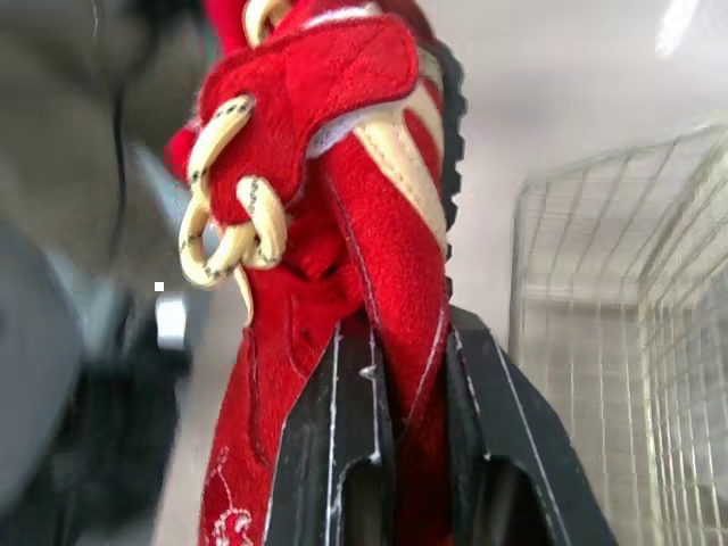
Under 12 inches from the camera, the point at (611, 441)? Yes
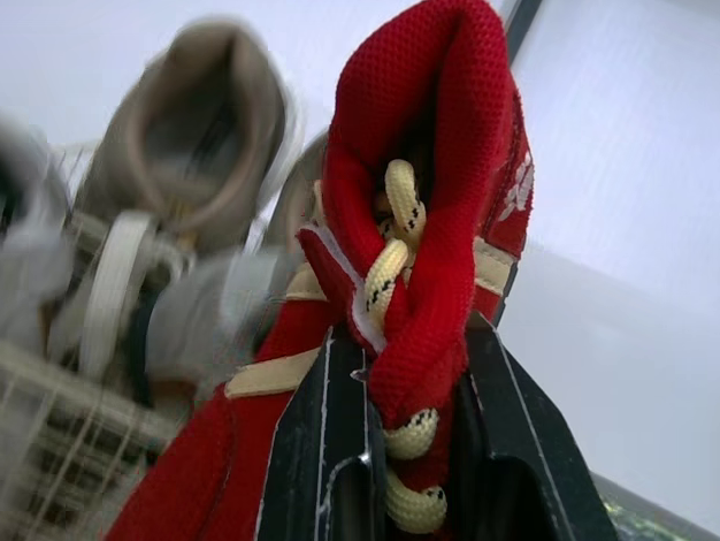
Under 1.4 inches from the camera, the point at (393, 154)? No
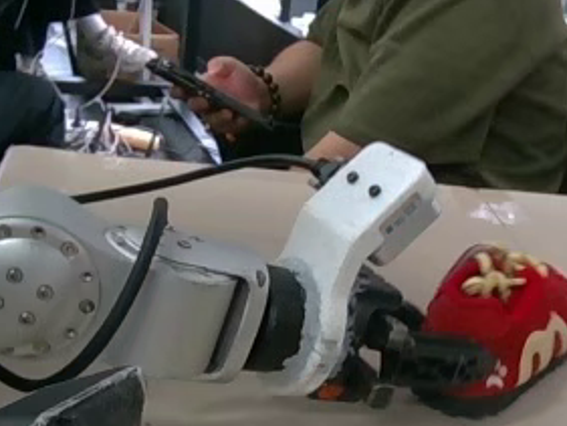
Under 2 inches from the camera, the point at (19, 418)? No
